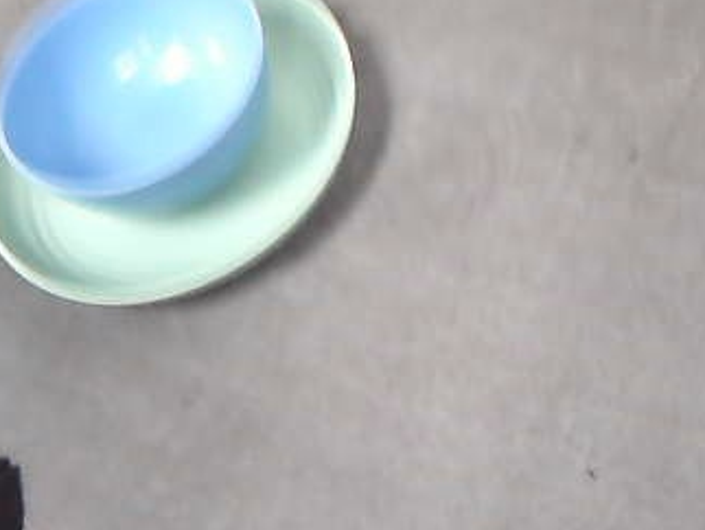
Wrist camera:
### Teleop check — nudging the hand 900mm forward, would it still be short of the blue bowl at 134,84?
no

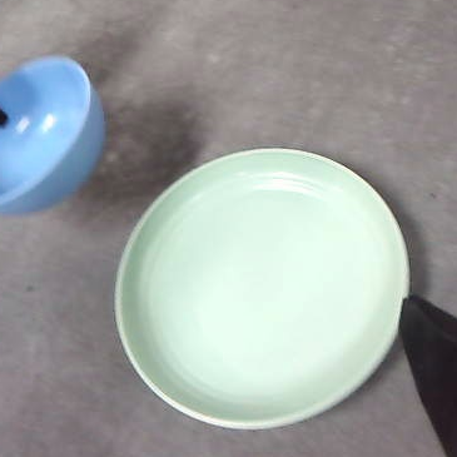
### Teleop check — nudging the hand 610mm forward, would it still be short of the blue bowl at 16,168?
no

